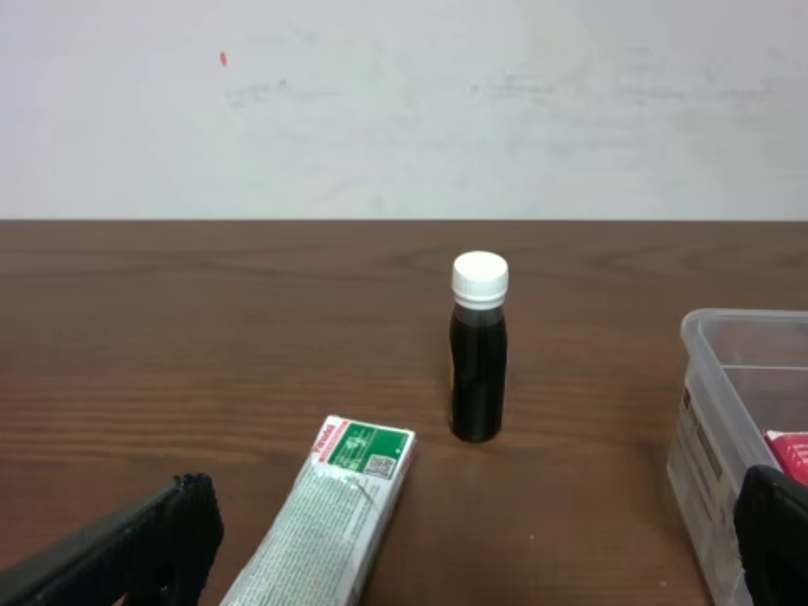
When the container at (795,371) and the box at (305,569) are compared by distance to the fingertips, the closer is the box.
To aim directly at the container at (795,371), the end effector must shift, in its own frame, down.
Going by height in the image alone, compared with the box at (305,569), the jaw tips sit higher.
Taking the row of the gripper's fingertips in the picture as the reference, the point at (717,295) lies above it.
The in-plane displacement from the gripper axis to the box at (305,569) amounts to 6.7 cm to the left and 13.1 cm down.
